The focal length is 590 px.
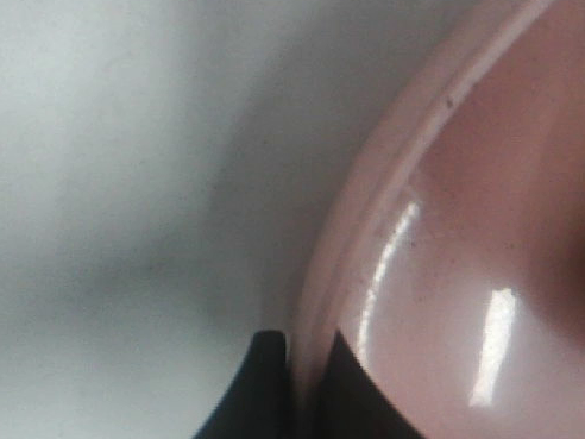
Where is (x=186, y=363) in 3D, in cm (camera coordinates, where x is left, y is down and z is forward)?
(2.4, 3.2, 13.1)

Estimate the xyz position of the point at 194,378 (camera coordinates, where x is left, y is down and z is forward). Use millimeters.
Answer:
(22, 36, 134)

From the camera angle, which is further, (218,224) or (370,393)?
(218,224)

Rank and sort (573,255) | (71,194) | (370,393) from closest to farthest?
(370,393) < (71,194) < (573,255)

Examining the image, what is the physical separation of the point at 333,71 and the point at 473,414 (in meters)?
0.090

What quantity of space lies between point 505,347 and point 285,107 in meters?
0.077

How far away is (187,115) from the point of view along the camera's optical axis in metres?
0.112

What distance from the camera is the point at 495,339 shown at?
0.459 ft

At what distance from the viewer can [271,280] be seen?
5.15 inches

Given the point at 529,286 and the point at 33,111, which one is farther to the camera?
the point at 529,286

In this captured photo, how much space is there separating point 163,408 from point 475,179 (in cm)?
8.4

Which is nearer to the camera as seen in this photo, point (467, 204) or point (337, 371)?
point (337, 371)

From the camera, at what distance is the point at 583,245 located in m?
0.135

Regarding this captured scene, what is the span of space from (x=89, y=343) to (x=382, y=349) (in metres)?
0.063

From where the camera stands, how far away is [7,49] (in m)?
0.101

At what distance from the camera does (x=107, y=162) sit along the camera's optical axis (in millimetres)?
111

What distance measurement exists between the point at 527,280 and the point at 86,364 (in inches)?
3.85

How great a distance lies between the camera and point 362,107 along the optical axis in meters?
0.122

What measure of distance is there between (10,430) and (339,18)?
0.107m

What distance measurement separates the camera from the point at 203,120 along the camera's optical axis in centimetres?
11.3

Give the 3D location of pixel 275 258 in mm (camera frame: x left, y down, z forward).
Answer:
(4, 9, 129)

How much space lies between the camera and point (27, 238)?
0.112 m

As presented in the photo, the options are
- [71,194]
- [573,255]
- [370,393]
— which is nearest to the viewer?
[370,393]
